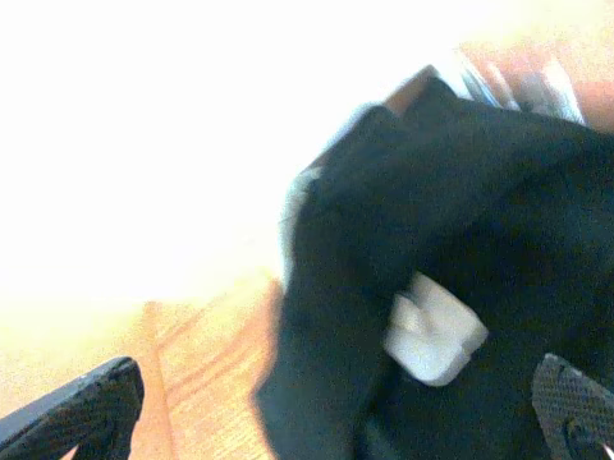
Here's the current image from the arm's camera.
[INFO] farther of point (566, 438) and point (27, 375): Point (27, 375).
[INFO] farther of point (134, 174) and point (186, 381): Point (186, 381).
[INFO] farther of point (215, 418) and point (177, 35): Point (215, 418).
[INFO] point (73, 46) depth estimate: 31.0 centimetres.
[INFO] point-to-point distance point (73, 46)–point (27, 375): 35.6 centimetres.
